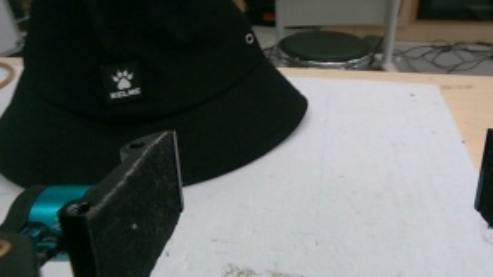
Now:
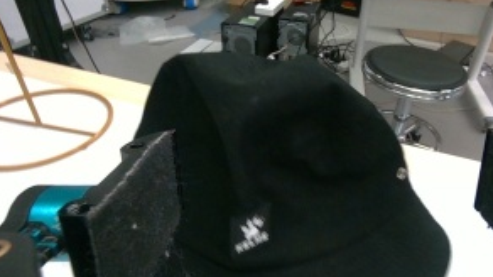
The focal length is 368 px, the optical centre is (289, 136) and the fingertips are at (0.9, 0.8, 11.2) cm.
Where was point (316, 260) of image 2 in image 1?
[186, 110]
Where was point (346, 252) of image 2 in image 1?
[211, 101]
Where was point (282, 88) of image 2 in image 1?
out of view
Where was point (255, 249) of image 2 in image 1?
[129, 98]
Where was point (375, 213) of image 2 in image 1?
[232, 71]
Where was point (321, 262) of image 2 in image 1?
[191, 110]
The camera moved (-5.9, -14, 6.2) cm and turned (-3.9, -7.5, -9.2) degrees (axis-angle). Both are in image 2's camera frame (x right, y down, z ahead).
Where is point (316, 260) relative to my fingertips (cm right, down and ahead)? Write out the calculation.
Same point in image 1: (186, 110)
Lens distortion: small
Without the rotation = (186, 110) rotated by (3.9, 7.5, 9.2) degrees = (243, 74)
Parallax in y = 74 - 260 = -186 px
Pixels from centre = 74 - 136 = -62 px
Depth = (focal length * move down - pixels from centre * move ahead) / parallax = (368 * (-14) - (-62) * 6.2) / (-186) = (-5152 - (-384.4)) / (-186) = -4767.6 / (-186) = 25.6 cm
Right of the camera = (x - centre x) * depth / focal length = (316 - 289) * 25.6 / 368 = 1.9 cm
Down from the camera = (y - centre y) * depth / focal length = (260 - 136) * 25.6 / 368 = 8.6 cm
Offset = (right, down, depth) - fingertips = (1.9, 8.6, 25.6) - (0.9, 0.8, 11.2) = (1.0, 7.8, 14.4) cm
Between the fingers? no
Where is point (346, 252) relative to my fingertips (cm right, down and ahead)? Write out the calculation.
Same point in image 1: (211, 101)
Lens distortion: small
Without the rotation = (211, 101) rotated by (3.9, 7.5, 9.2) degrees = (268, 68)
Parallax in y = 68 - 252 = -184 px
Pixels from centre = 68 - 136 = -68 px
Depth = (focal length * move down - pixels from centre * move ahead) / parallax = (368 * (-14) - (-68) * 6.2) / (-184) = (-5152 - (-421.6)) / (-184) = -4730.4 / (-184) = 25.7 cm
Right of the camera ≈ 4.1 cm
Down from the camera ≈ 8.2 cm
Offset = (right, down, depth) - fingertips = (4.1, 8.2, 25.7) - (0.9, 0.8, 11.2) = (3.2, 7.4, 14.5) cm
Between the fingers? no
